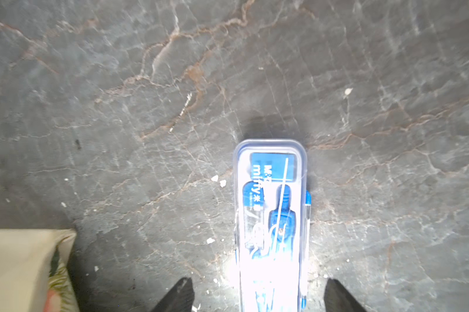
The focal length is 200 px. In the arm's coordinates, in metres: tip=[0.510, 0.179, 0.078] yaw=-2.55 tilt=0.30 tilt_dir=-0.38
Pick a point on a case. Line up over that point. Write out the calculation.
Case: at (272, 198)
Spot straight below the gripper: (276, 235)
Error right in the image ≈ -0.002 m
Error up in the image ≈ 0.027 m
Image right, in the arm's axes = (cos(yaw), sin(yaw)) = (cos(-2.55), sin(-2.55)) = (-0.830, -0.558)
Image up, in the arm's axes = (-sin(yaw), cos(yaw)) = (0.558, -0.830)
Move = error right × image right + error up × image up = -0.002 × (-0.830, -0.558) + 0.027 × (0.558, -0.830) = (0.017, -0.021) m
New position = tip + move = (0.510, 0.179) + (0.017, -0.021) = (0.527, 0.158) m
Distance to move = √(0.017² + (-0.021)²) = 0.027 m
Already lined up (within 0.02 m)? 0.027 ≥ 0.02, so no
